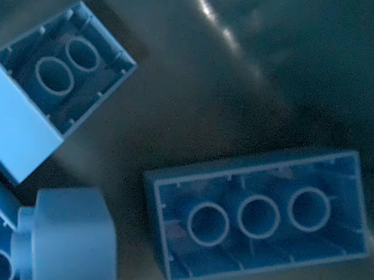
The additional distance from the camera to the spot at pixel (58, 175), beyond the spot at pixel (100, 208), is 5 cm.
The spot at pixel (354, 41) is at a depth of 11 cm.
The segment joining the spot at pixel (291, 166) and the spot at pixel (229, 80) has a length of 4 cm.
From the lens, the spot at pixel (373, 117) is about 13 cm away.
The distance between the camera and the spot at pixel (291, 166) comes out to 14 cm.
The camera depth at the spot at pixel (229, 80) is 15 cm.
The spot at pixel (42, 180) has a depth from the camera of 13 cm.
